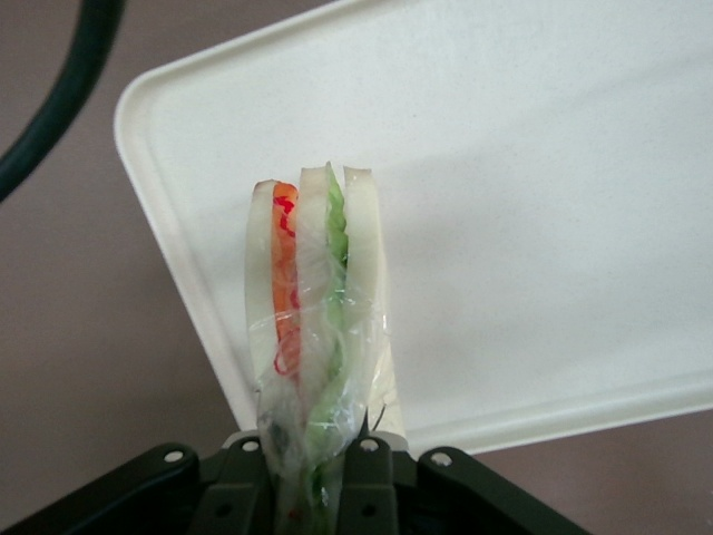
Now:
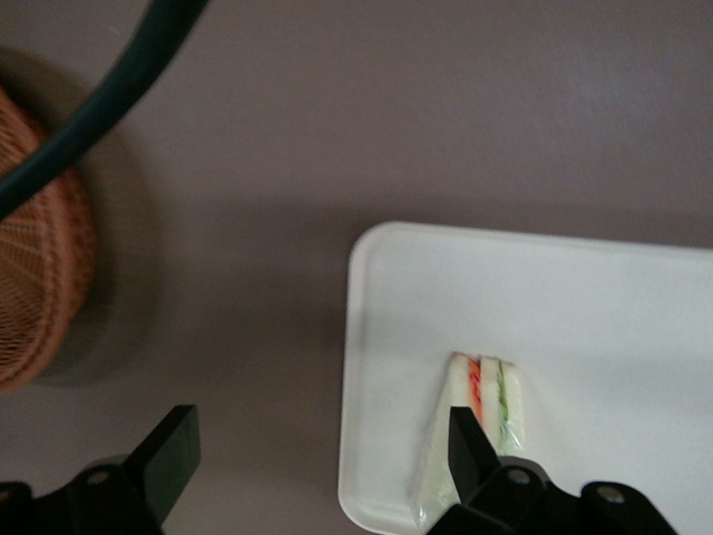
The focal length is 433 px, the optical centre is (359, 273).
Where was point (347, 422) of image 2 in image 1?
[223, 365]
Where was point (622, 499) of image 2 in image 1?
on the gripper
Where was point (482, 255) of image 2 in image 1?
[272, 80]
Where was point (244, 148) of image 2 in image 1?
out of view
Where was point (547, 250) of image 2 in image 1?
[341, 37]
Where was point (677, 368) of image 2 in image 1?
[560, 122]
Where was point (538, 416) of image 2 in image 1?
[431, 259]
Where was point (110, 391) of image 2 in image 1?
out of view
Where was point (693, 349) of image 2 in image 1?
[566, 89]
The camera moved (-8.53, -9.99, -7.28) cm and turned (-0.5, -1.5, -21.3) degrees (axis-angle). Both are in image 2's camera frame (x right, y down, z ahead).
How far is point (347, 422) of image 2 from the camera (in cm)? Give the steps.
In image 1: (223, 365)
Lens distortion: small
Without the rotation = (223, 365) rotated by (0.5, 1.5, 21.3) degrees = (212, 307)
Disparity in x = 212 − 347 = -135 px
Pixels from centre = 212 − 359 = -147 px
Depth = (focal length × move right − pixels from centre × move ahead) / disparity = (433 × (-8.53) − (-147) × (-7.28)) / (-135) = (-3693.49 − 1070.16) / (-135) = -4763.65 / (-135) = 35.3 cm
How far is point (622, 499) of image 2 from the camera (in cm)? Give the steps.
In image 1: it moves with the camera, so can't triangulate
Depth by eye ≈ 9.1 cm
